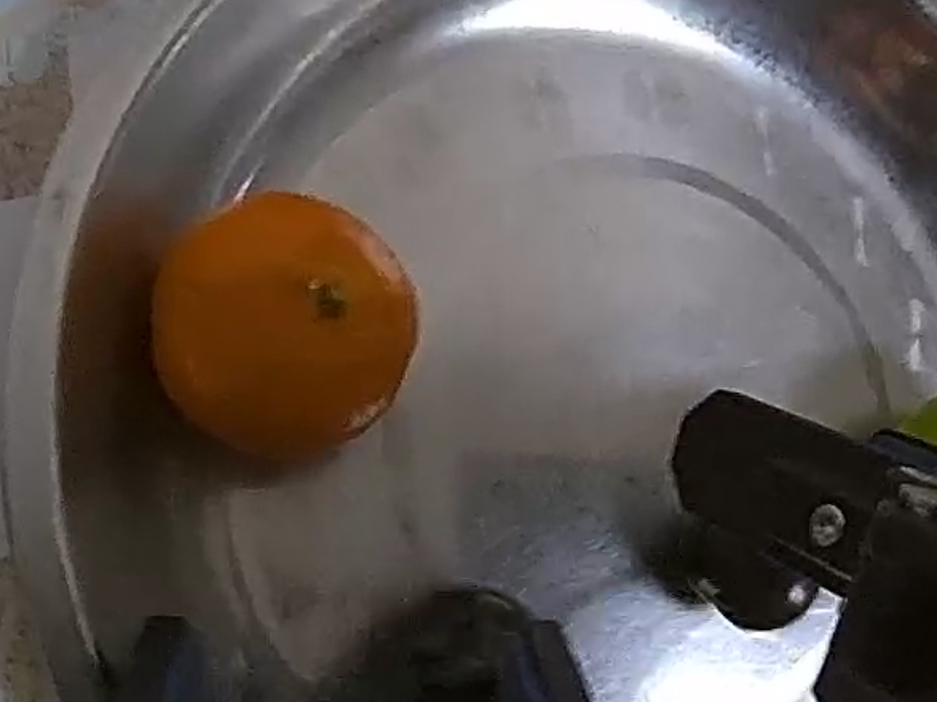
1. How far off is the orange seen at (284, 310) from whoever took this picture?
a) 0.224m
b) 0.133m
b
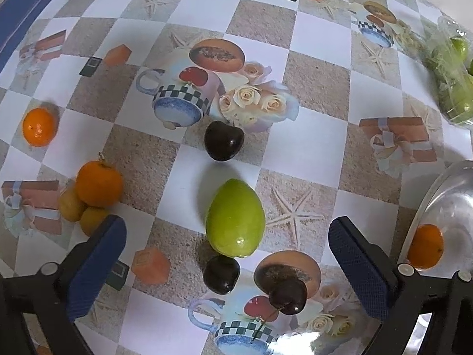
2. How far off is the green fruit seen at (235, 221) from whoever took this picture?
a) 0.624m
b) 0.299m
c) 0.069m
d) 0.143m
d
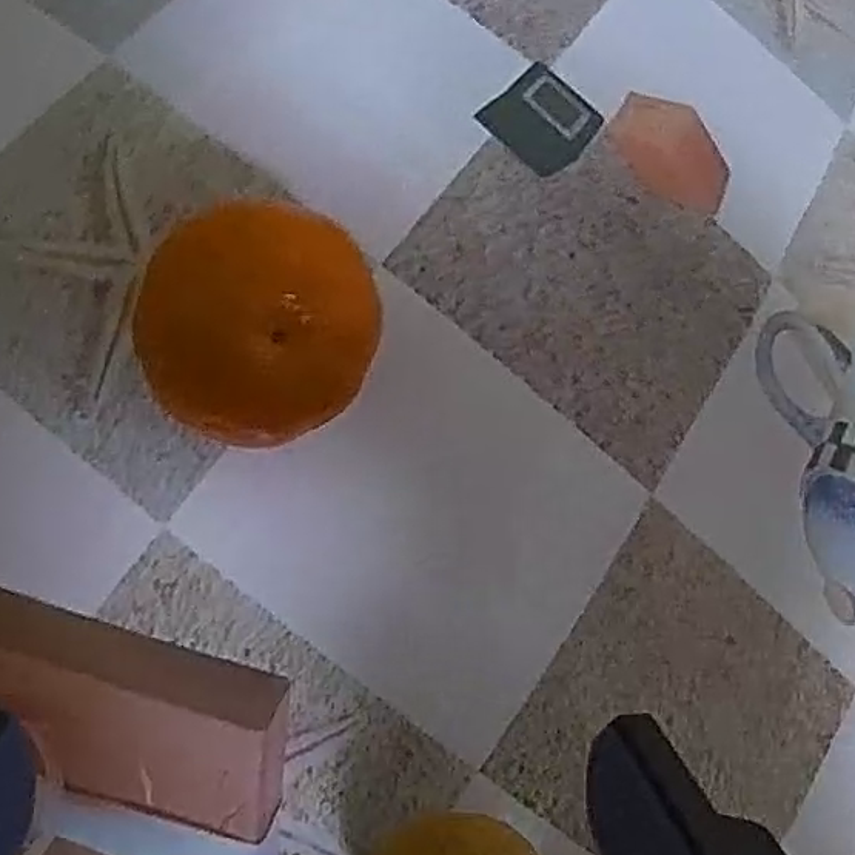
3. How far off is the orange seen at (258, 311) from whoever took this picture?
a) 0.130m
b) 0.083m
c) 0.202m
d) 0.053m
a
